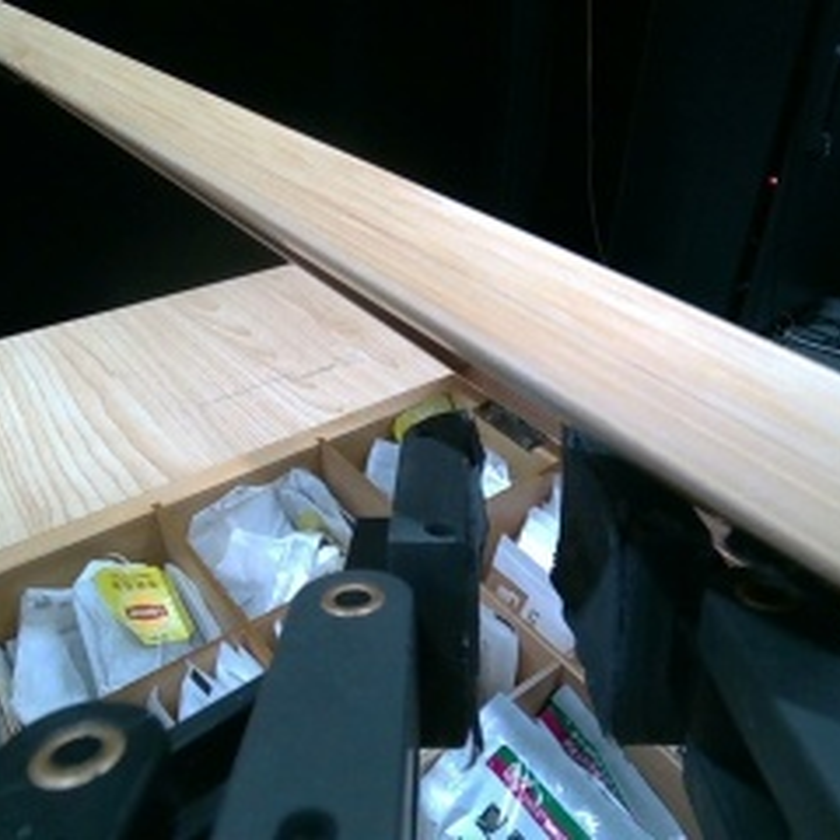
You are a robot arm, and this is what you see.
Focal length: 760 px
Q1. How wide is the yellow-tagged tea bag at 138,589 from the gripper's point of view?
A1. 2.1 cm.

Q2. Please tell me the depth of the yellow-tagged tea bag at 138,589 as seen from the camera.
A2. 25.6 cm.

